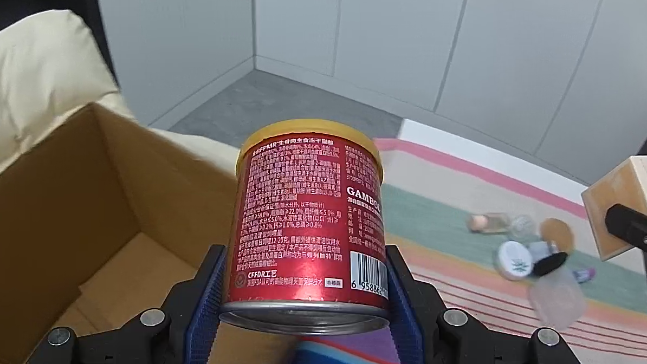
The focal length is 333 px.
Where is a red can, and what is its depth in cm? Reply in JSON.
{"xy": [306, 231], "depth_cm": 9.1}
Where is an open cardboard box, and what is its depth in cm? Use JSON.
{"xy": [32, 236], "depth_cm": 25.8}
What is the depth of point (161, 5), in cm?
97.1
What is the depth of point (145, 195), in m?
0.348
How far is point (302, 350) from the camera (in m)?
0.306
